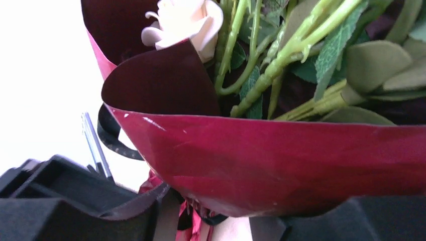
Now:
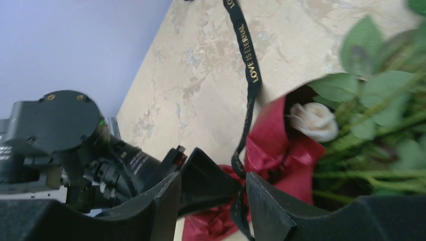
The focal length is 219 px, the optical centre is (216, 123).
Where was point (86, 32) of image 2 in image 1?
out of view
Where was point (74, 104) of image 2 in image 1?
moved
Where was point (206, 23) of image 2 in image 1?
out of view
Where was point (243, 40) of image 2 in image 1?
out of view
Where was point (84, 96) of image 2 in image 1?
moved
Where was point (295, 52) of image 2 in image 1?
out of view
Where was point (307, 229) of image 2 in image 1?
on the gripper
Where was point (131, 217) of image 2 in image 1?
on the gripper
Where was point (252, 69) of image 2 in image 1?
out of view
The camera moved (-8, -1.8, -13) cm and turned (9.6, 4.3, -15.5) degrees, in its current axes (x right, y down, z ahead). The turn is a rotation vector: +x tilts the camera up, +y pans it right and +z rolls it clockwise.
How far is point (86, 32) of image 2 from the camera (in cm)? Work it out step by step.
Same point in image 1: out of view, so can't triangulate
Depth ≈ 57.0 cm
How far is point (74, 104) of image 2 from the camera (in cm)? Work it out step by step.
Same point in image 1: it moved, so can't triangulate
Depth ≈ 19.4 cm
